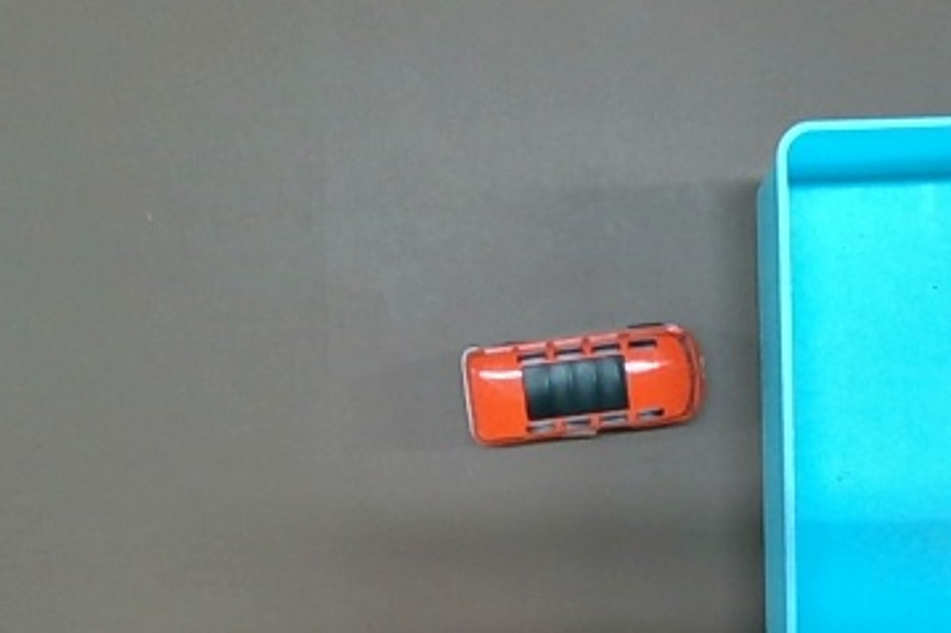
How far does the bus near (581,388) extend at its longest in centimetres?
Answer: 12.0
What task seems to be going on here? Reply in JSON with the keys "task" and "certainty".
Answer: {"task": "possibly picking up the toy vehicle and placing it in the blue container", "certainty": "low"}
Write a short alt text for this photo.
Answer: A toy vehicle in orange-red with a black roof panel lies on a dull grey-brown surface beside a bright blue tray.
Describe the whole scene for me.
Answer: Seen from above, a small orange-red toy van or bus with a ribbed black panel on its roof sits on a plain grey-brown surface. Part of a bright blue, raised-edge tray or bin comes into view on the right. The rest of the surface is bare.
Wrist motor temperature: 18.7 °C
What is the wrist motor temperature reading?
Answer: 18.7 °C
